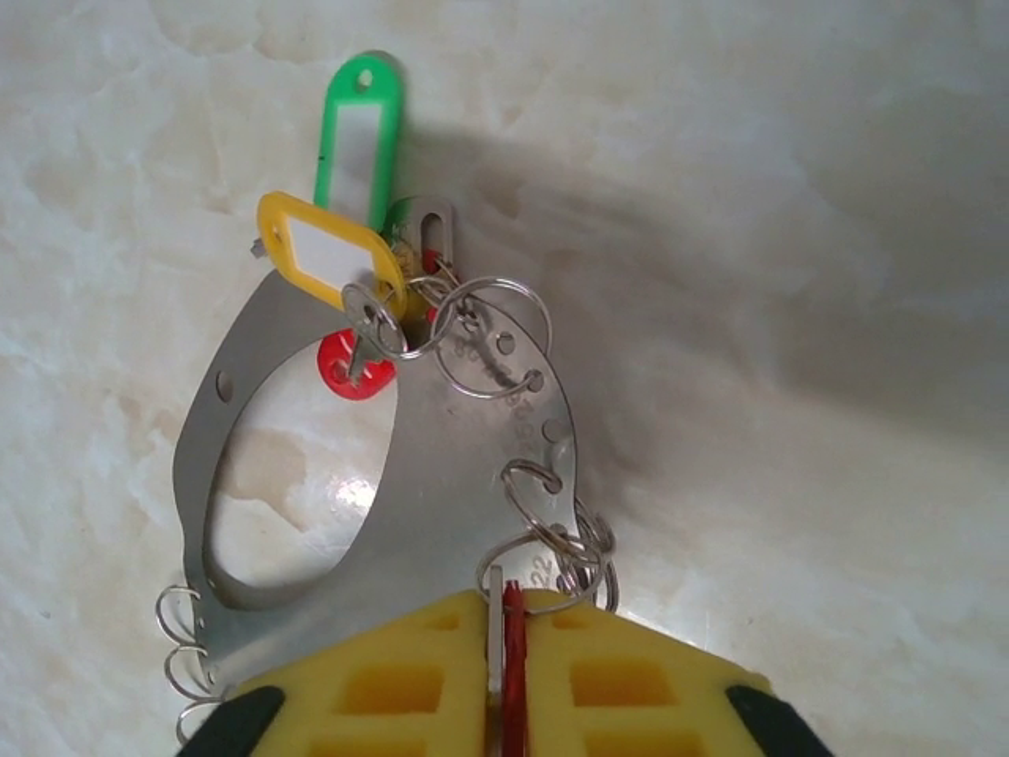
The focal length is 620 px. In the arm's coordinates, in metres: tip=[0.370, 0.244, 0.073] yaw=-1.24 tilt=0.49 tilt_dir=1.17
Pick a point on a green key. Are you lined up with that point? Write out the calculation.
Green key: pixel (360, 134)
Going straight down, the gripper lands at: (569, 540)
Offset right in the image ~ -0.060 m
Offset up in the image ~ 0.088 m
Image right, in the arm's axes = (cos(yaw), sin(yaw)) = (cos(-1.24), sin(-1.24)) = (0.325, -0.946)
Image up, in the arm's axes = (-sin(yaw), cos(yaw)) = (0.946, 0.325)
Move = offset right * image right + offset up * image up = -0.060 * (0.325, -0.946) + 0.088 * (0.946, 0.325) = (0.064, 0.085) m
Goal = tip + move = (0.370, 0.244) + (0.064, 0.085) = (0.434, 0.329) m
Distance to move = sqrt(0.064**2 + 0.085**2) = 0.106 m
Lined up (within 0.02 m)? 0.106 >= 0.02, so no
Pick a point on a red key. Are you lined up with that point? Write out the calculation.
Red key: pixel (510, 663)
Going straight down, the gripper lands at: (569, 540)
Offset right in the image ~ 0.009 m (as if seen from straight overhead; perspective puts the point's pixel left of the landing spot)
Offset up in the image ~ 0.007 m (as if seen from straight overhead; perspective puts the point's pixel below the landing spot)
Image right, in the arm's axes = (cos(yaw), sin(yaw)) = (cos(-1.24), sin(-1.24)) = (0.325, -0.946)
Image up, in the arm's axes = (-sin(yaw), cos(yaw)) = (0.946, 0.325)
Move = offset right * image right + offset up * image up = 0.009 * (0.325, -0.946) + 0.007 * (0.946, 0.325) = (0.010, -0.006) m
Goal = tip + move = (0.370, 0.244) + (0.010, -0.006) = (0.380, 0.238) m
Distance to move = sqrt(0.010**2 + (-0.006)**2) = 0.012 m
Lined up (within 0.02 m)? 0.012 < 0.02, so yes
